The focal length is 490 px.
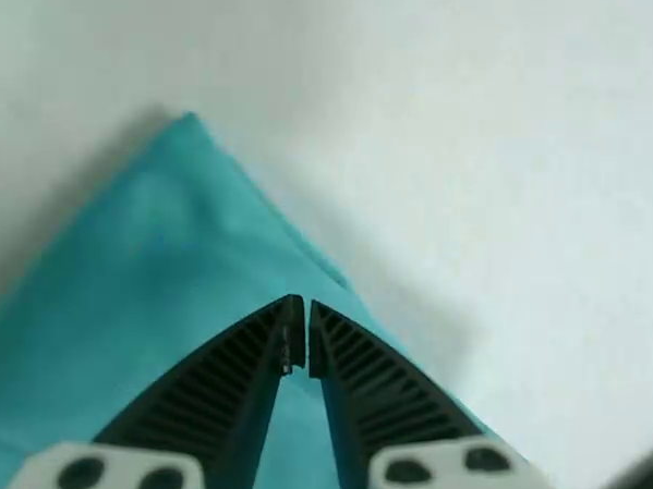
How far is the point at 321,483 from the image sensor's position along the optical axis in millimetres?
197

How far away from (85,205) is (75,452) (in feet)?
0.353

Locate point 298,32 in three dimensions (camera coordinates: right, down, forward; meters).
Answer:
(-0.009, -0.067, 0.156)

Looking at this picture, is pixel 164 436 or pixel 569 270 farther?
pixel 569 270

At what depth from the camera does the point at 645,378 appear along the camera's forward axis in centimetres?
19.4

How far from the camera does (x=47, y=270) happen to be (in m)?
0.168

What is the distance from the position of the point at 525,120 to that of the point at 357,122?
0.058 metres

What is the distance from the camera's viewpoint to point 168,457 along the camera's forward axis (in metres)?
0.074

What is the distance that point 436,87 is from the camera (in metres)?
0.163

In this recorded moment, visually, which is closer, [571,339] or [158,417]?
[158,417]

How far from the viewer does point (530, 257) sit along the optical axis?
0.588 feet

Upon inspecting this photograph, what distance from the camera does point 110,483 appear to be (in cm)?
7.0

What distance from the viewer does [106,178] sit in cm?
16.2

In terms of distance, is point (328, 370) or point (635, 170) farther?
point (635, 170)

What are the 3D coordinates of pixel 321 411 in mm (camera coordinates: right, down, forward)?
(-2, 64, 188)

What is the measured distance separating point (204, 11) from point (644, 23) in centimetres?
14.5

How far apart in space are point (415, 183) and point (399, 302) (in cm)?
4.4

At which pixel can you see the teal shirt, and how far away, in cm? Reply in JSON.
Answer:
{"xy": [136, 295], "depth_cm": 17.2}
